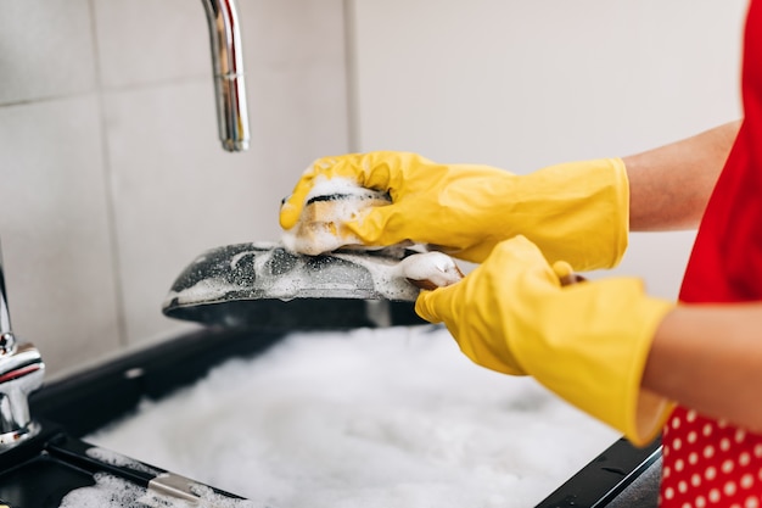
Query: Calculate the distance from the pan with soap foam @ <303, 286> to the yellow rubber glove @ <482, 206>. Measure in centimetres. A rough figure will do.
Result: about 17 cm
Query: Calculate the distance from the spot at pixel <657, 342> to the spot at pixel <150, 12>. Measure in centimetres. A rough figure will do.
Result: about 71 cm
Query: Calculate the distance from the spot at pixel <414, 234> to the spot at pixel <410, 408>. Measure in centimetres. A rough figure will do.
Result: about 25 cm
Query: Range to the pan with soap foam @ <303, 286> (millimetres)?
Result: about 1063 mm
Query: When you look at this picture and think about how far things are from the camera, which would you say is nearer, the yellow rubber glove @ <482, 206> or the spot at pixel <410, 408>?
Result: the yellow rubber glove @ <482, 206>
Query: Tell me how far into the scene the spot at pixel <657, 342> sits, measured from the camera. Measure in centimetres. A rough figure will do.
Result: about 81 cm
